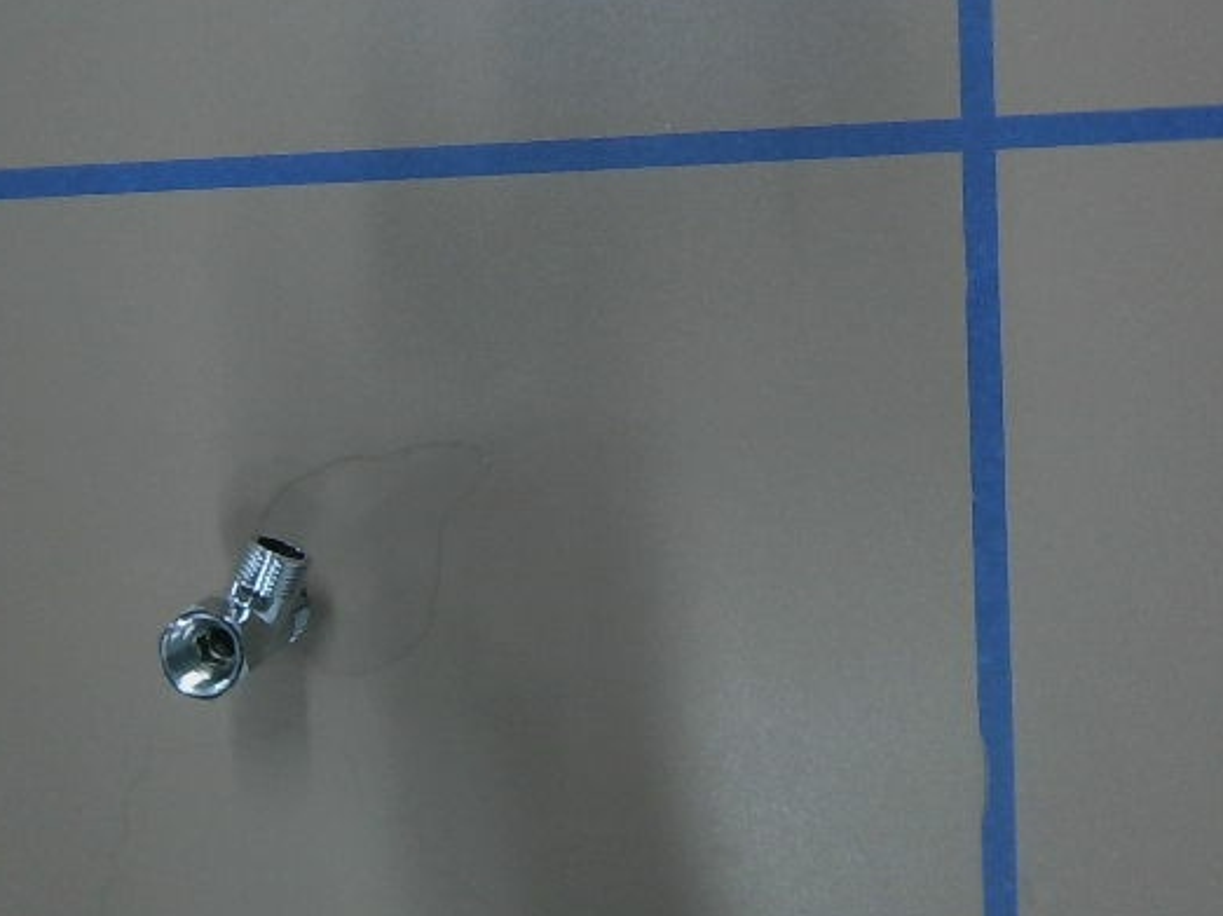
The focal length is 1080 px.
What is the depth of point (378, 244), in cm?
34.9
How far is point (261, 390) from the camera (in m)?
0.35
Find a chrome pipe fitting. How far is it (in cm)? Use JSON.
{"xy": [237, 626], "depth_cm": 29.9}
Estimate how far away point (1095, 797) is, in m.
0.33
